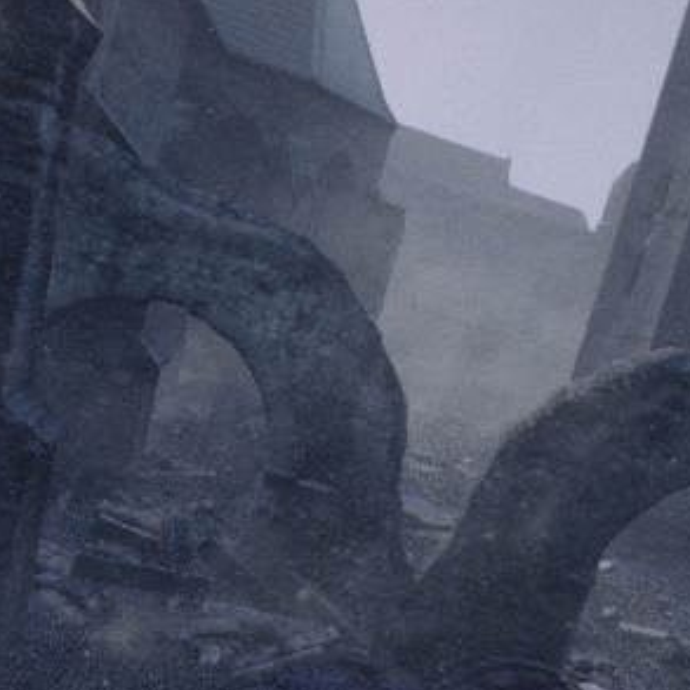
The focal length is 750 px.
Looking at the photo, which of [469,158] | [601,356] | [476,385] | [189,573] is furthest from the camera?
[469,158]

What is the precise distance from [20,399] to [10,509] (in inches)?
30.4

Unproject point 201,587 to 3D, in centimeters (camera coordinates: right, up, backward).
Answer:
(-137, -244, -768)

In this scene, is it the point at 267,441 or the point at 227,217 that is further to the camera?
the point at 267,441

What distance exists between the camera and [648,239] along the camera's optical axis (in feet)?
47.1

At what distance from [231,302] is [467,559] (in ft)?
11.7

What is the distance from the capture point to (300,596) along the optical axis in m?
8.20

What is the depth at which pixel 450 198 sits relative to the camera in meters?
38.3

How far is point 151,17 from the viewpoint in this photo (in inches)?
508

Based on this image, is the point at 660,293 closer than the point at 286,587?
No

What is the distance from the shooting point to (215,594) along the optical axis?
811 centimetres

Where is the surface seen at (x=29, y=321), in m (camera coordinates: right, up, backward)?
(-2.13, 0.13, -5.79)

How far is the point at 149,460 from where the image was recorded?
11.4m

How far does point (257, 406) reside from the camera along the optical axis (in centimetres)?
1534

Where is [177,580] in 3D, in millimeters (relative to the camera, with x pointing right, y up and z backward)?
(-1600, -2376, -7752)

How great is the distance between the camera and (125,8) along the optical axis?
1151 cm

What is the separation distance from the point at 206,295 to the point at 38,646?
11.7ft

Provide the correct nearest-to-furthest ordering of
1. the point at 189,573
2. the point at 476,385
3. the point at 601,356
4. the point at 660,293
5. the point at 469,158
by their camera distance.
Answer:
the point at 189,573 → the point at 660,293 → the point at 601,356 → the point at 476,385 → the point at 469,158

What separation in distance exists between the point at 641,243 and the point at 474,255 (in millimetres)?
21366

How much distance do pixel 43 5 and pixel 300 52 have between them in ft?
45.5

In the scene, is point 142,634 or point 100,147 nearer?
point 142,634

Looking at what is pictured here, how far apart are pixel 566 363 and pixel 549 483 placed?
27807 millimetres

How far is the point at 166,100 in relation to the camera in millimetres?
15189
